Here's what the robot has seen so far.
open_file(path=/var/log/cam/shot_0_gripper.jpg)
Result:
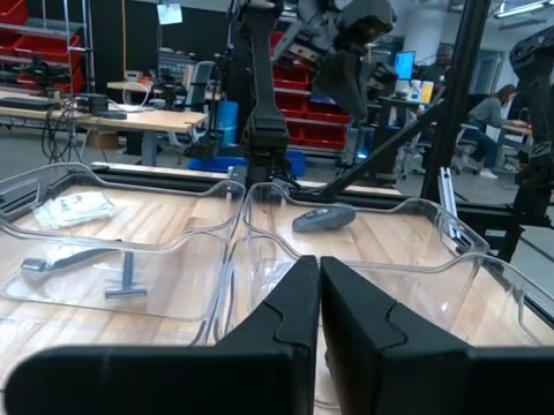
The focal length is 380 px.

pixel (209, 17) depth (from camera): 4.35m
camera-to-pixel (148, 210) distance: 0.66m
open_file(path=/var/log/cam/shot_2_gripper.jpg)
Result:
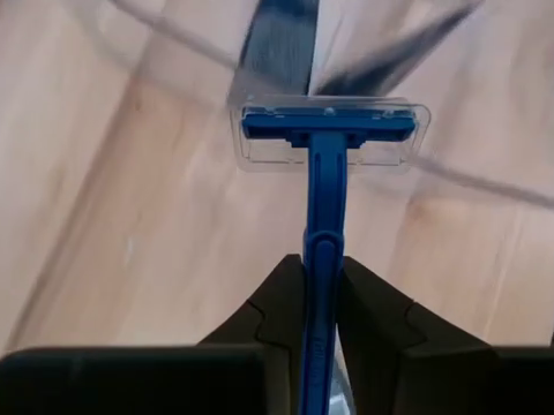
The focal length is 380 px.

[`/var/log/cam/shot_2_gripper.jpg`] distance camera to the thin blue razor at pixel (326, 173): 0.09m
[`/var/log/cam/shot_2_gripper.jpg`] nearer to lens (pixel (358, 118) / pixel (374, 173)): pixel (358, 118)
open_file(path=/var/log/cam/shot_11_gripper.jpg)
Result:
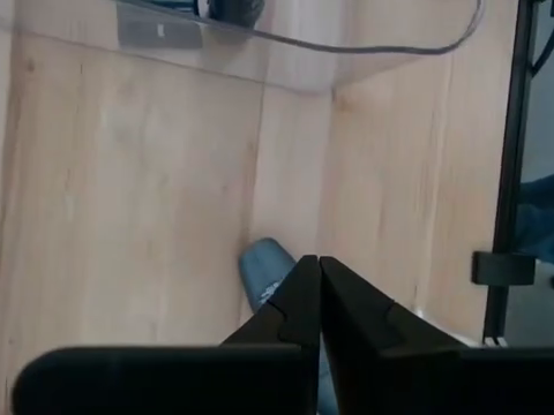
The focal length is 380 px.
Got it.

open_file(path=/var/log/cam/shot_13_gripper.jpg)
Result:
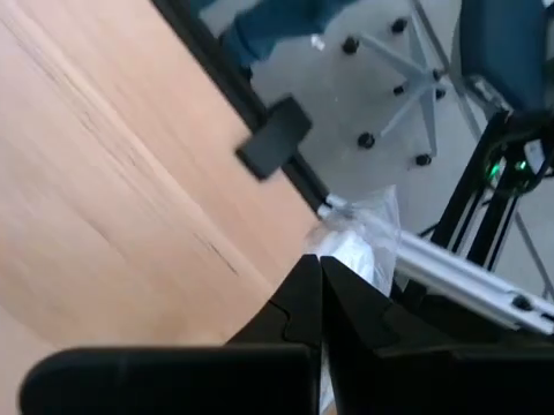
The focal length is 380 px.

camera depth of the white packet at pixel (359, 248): 0.20m
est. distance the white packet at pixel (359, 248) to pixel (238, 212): 0.07m
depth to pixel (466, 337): 0.23m
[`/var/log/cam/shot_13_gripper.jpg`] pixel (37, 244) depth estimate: 0.16m
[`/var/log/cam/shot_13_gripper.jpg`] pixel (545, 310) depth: 0.21m
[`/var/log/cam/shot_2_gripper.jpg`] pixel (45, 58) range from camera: 0.19m
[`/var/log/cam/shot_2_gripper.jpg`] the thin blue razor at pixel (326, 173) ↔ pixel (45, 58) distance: 0.18m
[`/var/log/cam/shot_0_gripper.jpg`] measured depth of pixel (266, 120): 0.69m
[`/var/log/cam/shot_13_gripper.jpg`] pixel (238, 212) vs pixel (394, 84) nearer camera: pixel (238, 212)
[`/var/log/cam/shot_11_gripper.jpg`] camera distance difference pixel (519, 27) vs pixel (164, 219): 0.07m
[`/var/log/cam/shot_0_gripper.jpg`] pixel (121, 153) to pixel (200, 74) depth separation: 0.46m
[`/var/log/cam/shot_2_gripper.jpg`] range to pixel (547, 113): 0.28m
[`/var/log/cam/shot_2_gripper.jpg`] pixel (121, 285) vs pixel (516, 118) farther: pixel (516, 118)
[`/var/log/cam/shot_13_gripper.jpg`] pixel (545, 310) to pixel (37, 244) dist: 0.26m
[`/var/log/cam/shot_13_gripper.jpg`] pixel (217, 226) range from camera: 0.21m
